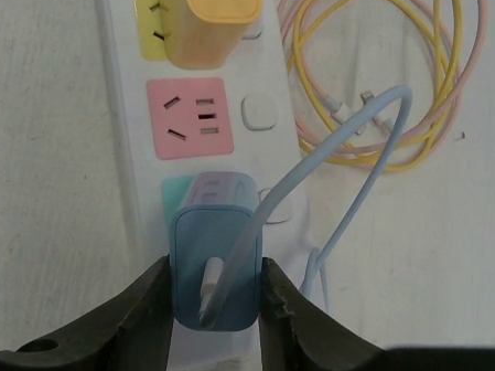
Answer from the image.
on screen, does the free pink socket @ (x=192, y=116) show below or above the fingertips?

Above.

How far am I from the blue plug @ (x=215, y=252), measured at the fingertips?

Roughly 1.7 cm.

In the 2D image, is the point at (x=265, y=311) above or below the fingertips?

Below.

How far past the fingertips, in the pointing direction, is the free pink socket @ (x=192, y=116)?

Roughly 6.3 cm.

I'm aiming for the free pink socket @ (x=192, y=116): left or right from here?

Left.

